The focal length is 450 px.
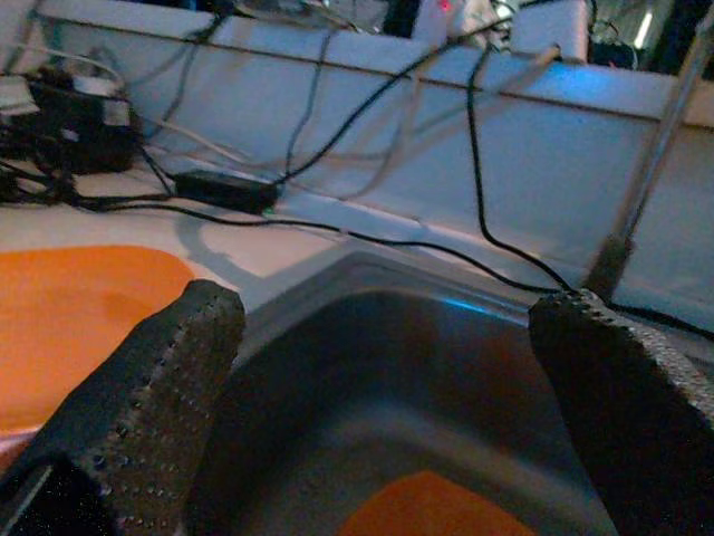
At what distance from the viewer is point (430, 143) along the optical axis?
20.26 inches

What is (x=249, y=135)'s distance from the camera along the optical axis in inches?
24.38

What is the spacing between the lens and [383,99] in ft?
1.701

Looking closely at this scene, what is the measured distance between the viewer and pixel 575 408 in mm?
86

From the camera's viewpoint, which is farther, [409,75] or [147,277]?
[409,75]

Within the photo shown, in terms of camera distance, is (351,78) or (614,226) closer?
(614,226)

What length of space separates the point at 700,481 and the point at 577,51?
17.35 inches

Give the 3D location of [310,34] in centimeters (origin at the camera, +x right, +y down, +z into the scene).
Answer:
(-5.3, -27.1, 53.2)

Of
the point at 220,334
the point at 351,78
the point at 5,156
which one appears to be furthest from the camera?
the point at 5,156

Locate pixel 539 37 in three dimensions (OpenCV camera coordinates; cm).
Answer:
(17.3, -21.1, 41.9)

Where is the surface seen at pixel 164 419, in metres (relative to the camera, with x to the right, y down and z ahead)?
(-0.028, 0.023, 0.066)

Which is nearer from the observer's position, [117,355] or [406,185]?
[117,355]

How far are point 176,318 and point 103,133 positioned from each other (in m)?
0.689

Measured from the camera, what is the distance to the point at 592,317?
0.084m

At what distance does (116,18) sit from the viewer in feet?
2.202

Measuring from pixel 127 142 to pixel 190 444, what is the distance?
2.357ft

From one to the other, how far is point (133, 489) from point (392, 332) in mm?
424

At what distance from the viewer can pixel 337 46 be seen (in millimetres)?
523

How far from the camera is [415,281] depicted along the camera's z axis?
0.489 m

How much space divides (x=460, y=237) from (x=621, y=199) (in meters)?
0.172

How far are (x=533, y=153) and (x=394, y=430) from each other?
1.090 ft

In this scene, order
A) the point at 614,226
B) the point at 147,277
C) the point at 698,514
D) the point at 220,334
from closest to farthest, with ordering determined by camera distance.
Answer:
the point at 698,514, the point at 220,334, the point at 147,277, the point at 614,226

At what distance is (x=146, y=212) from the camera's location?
21.57 inches
